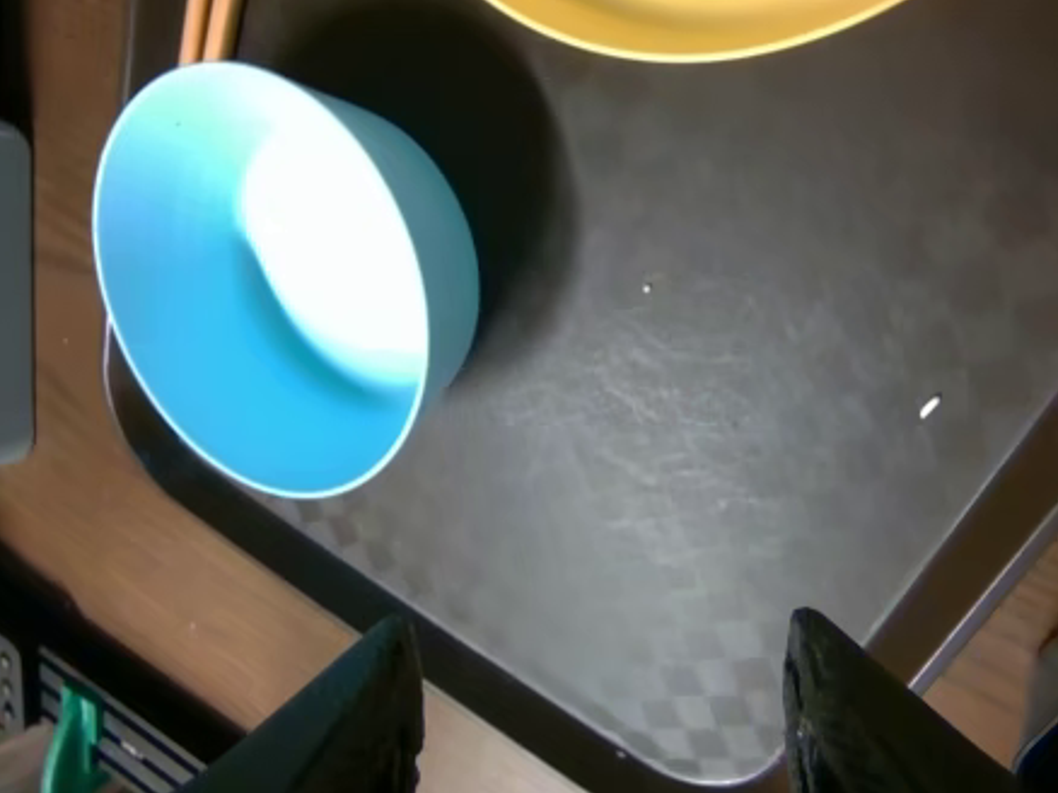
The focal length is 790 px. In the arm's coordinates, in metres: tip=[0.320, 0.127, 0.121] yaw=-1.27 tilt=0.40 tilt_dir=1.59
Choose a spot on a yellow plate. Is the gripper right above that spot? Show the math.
Yellow plate: at (655, 10)
Spot straight below the gripper: (776, 381)
Offset right in the image ≈ -0.034 m
Offset up in the image ≈ 0.091 m
Image right, in the arm's axes = (cos(yaw), sin(yaw)) = (cos(-1.27), sin(-1.27)) = (0.296, -0.955)
Image up, in the arm's axes = (-sin(yaw), cos(yaw)) = (0.955, 0.296)
Move = offset right × image right + offset up × image up = -0.034 × (0.296, -0.955) + 0.091 × (0.955, 0.296) = (0.077, 0.059) m
Goal = tip + move = (0.320, 0.127) + (0.077, 0.059) = (0.397, 0.186) m
Distance to move = √(0.077² + 0.059²) = 0.097 m
Lined up (within 0.02 m)? 0.097 ≥ 0.02, so no
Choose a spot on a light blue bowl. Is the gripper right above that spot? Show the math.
Light blue bowl: at (269, 189)
Spot straight below the gripper: (776, 381)
Offset right in the image ≈ -0.167 m
Offset up in the image ≈ 0.046 m
Image right, in the arm's axes = (cos(yaw), sin(yaw)) = (cos(-1.27), sin(-1.27)) = (0.296, -0.955)
Image up, in the arm's axes = (-sin(yaw), cos(yaw)) = (0.955, 0.296)
Move = offset right × image right + offset up × image up = -0.167 × (0.296, -0.955) + 0.046 × (0.955, 0.296) = (-0.006, 0.173) m
Goal = tip + move = (0.320, 0.127) + (-0.006, 0.173) = (0.314, 0.300) m
Distance to move = √((-0.006)² + 0.173²) = 0.173 m
Lined up (within 0.02 m)? 0.173 ≥ 0.02, so no
